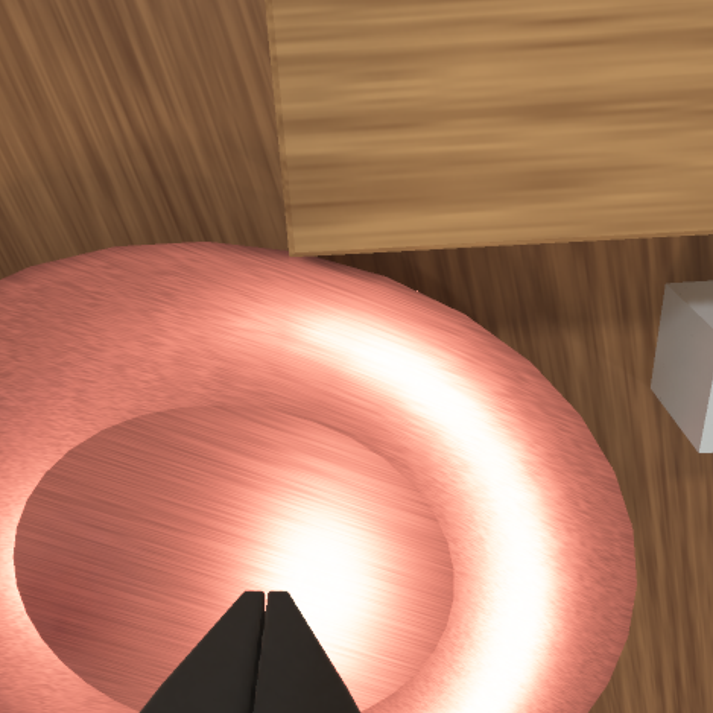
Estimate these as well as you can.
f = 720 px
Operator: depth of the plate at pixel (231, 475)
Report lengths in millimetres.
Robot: Its depth is about 230 millimetres.
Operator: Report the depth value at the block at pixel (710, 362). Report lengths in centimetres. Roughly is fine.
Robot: The block at pixel (710, 362) sits about 18 centimetres away.
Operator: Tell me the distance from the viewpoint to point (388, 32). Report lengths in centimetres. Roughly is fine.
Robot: Somewhere near 13 centimetres.
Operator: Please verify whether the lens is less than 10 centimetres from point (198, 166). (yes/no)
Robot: No.
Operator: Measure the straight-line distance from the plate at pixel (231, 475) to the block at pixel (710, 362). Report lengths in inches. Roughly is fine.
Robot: I get 6 inches.
